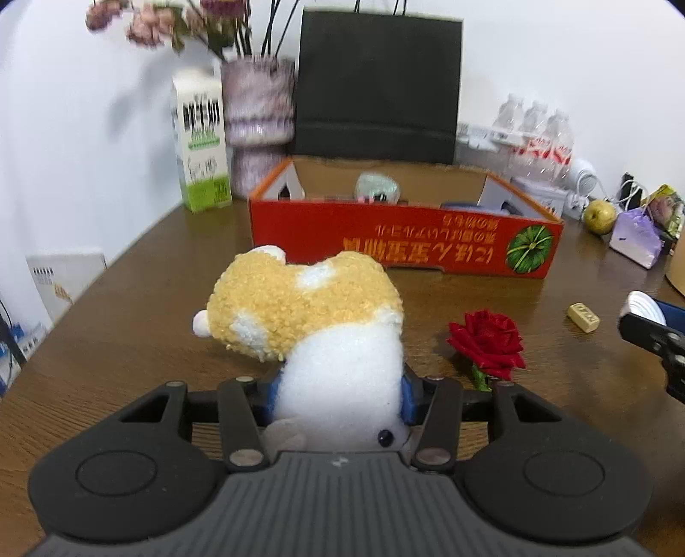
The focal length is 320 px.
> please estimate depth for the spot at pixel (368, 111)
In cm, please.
43.5 cm.
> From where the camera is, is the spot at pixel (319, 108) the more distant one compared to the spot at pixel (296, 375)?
Yes.
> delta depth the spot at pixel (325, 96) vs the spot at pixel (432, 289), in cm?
13.5 cm.
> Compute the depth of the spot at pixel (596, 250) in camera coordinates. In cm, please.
40.3 cm.
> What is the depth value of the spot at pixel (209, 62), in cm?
46.9 cm.
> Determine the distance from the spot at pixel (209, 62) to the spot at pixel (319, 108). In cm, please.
27.6 cm.
